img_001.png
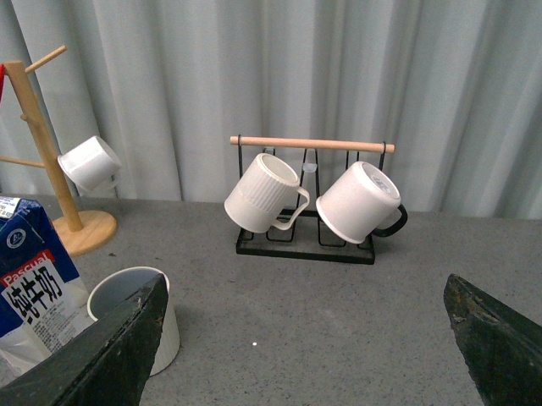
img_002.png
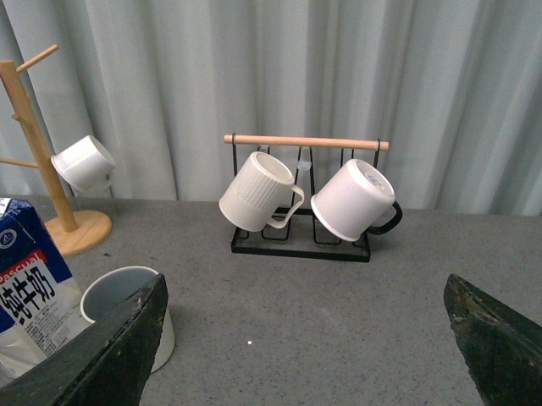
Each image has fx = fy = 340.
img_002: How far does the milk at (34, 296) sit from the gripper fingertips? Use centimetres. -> 29.5 centimetres in a straight line.
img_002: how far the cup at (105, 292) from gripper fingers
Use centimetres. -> The cup at (105, 292) is 33.3 centimetres away.
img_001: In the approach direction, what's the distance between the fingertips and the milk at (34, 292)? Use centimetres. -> Close to 13.6 centimetres.
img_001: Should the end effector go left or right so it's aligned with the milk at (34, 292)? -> Hmm, left.
